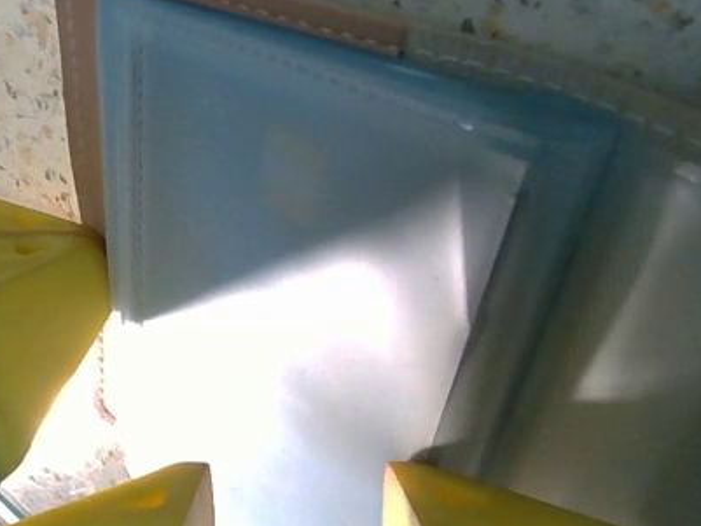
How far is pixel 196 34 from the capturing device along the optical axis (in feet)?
0.268

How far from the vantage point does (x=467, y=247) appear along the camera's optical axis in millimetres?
73

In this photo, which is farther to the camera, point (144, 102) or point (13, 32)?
point (13, 32)

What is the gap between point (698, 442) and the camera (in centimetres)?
7.9

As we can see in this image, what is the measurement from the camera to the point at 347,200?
79 mm

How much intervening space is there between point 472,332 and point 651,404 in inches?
0.85

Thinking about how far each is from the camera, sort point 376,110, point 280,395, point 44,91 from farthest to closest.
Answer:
point 44,91
point 280,395
point 376,110

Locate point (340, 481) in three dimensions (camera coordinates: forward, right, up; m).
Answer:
(0.101, -0.002, -0.032)

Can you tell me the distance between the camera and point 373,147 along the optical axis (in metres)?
0.075

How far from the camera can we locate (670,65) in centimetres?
6.9

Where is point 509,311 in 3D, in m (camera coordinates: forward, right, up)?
(0.076, 0.017, -0.005)

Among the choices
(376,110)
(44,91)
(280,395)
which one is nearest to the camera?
(376,110)

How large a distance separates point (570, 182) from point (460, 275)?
0.015 m

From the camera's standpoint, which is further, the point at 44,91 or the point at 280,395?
the point at 44,91

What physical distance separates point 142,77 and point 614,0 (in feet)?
0.189

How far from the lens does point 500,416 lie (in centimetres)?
8.5

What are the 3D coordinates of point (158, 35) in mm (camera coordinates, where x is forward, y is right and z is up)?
(85, -25, 29)

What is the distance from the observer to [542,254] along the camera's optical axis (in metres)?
0.072

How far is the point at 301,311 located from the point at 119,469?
0.101 meters

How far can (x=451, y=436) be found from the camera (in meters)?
0.086

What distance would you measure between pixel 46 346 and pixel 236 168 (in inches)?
1.90

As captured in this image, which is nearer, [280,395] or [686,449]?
[686,449]
